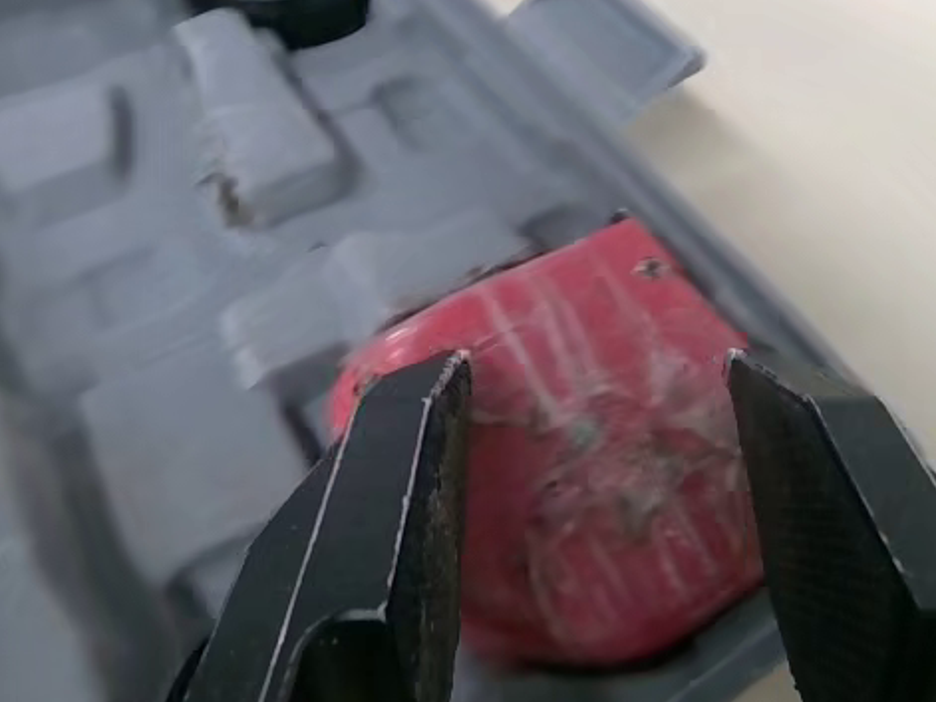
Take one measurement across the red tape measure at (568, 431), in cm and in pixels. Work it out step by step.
True size ~ 5.4 cm
Opposite edges: (473, 284), (697, 629)
Apparent size = sqrt((697 - 473)**2 + (629 - 284)**2) = 411 px
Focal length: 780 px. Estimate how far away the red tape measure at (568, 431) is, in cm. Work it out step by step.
Depth = focal length * true size / apparent size = 780 * 5.4 / 411 = 10.2 cm
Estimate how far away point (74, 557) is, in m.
0.100
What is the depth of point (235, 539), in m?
0.110
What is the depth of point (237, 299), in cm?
13.8
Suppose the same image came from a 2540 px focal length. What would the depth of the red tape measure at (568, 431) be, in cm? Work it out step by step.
Depth = focal length * true size / apparent size = 2540 * 5.4 / 411 = 33.4 cm
